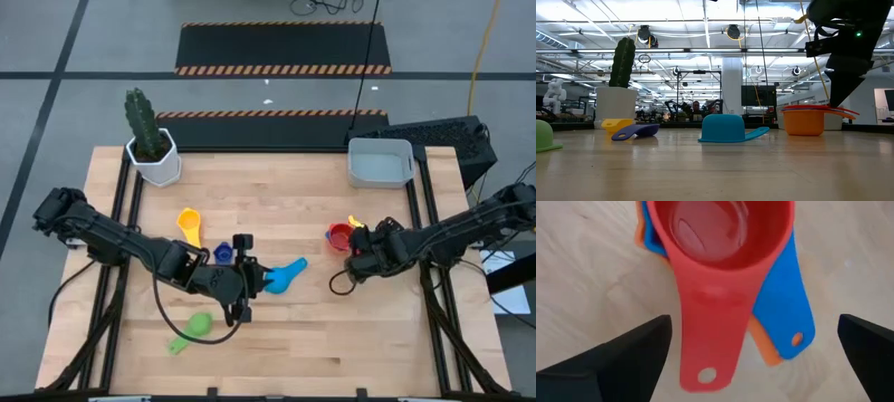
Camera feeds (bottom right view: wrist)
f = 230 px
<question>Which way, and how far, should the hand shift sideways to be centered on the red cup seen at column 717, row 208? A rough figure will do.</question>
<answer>Left 0.02 m</answer>
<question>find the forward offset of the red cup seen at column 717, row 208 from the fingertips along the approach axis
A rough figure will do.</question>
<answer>0.04 m</answer>
